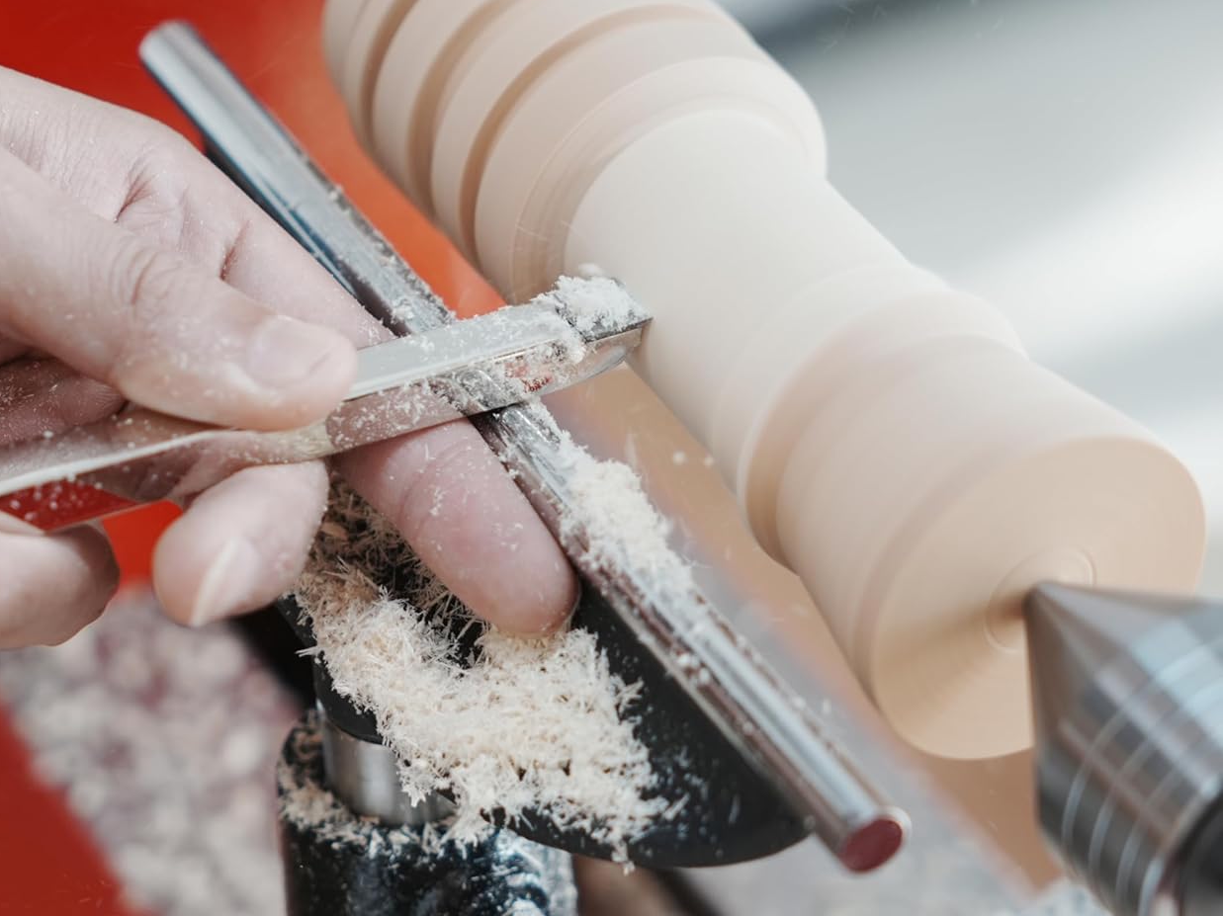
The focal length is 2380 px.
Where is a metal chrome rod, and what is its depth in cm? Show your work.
Position in the image: (540, 468)
Edge pixels: (154, 36), (884, 860)
Span in pixels = sqrt((884 - 154)^2 + (860 - 36)^2) = 1101 px
Real span: about 15.0 cm
Depth = focal length * real span / span in pixels = 2380 * 15.0 / 1101 = 32.4 cm
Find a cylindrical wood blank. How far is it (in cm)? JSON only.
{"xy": [748, 286], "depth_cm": 33.5}
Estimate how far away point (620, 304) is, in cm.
34.6
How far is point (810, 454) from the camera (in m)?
0.320
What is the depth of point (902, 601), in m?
0.300
